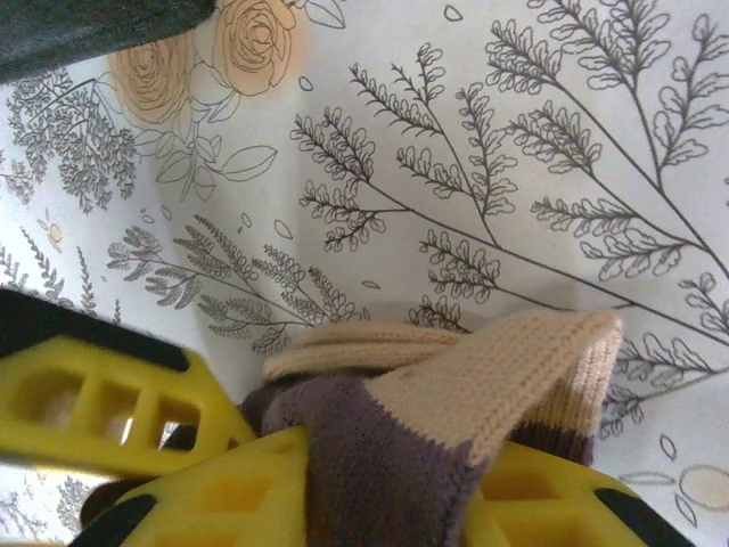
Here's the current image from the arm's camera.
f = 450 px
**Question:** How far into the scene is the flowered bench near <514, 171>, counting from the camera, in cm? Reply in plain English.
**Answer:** From the lens, the flowered bench near <514, 171> is about 8.8 cm away.

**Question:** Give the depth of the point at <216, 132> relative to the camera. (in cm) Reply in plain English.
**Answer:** The distance from the camera to the point at <216, 132> is 12.4 cm.

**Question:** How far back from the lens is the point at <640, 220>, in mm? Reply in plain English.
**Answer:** From the viewpoint of this photo, the point at <640, 220> is 79 mm away.

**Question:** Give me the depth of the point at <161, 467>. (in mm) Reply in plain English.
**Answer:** From the lens, the point at <161, 467> is about 87 mm away.

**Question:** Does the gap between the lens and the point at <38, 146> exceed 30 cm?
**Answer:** no

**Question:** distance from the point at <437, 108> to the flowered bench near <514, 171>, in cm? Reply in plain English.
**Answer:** The point at <437, 108> and the flowered bench near <514, 171> are 2.1 cm apart.

